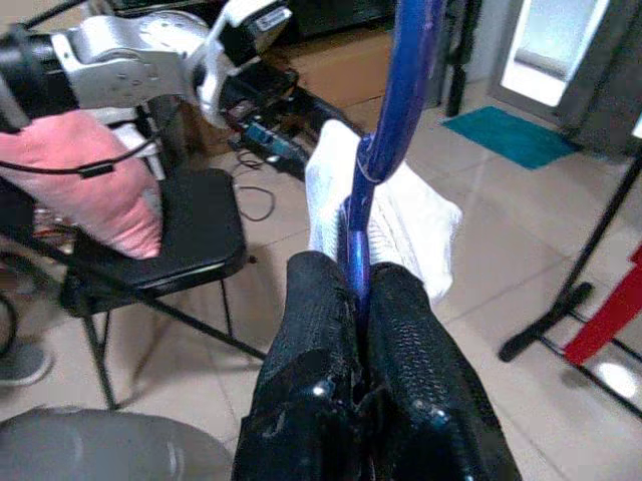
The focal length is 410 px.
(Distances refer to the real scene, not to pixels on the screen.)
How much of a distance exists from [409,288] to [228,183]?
982 millimetres

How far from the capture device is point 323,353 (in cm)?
6.1

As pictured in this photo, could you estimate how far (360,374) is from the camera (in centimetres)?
6.5

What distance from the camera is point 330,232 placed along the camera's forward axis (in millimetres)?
120

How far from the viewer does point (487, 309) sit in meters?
1.039

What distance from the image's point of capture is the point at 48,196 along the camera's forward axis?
729 mm

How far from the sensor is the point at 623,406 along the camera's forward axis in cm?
87.8

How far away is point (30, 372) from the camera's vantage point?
3.349ft

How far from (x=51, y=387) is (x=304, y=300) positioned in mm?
1214

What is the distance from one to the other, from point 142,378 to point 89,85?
0.861 m

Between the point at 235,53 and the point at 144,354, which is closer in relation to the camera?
the point at 235,53

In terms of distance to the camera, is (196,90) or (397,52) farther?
(196,90)

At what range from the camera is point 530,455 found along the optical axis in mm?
832

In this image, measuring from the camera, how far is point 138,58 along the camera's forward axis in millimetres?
299

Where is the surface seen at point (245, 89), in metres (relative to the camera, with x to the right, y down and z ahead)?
(-0.053, -0.103, 0.288)

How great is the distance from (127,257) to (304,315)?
899 millimetres

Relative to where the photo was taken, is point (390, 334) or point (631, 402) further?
point (631, 402)

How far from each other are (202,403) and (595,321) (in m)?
0.852

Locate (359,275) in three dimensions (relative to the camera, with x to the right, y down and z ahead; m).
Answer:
(0.008, 0.009, 0.085)

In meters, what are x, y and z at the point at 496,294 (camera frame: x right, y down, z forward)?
(0.468, 0.159, 1.068)

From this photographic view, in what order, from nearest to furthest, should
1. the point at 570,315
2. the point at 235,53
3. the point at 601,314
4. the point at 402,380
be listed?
the point at 402,380 < the point at 235,53 < the point at 601,314 < the point at 570,315

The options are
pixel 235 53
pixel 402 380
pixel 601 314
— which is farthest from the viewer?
pixel 601 314
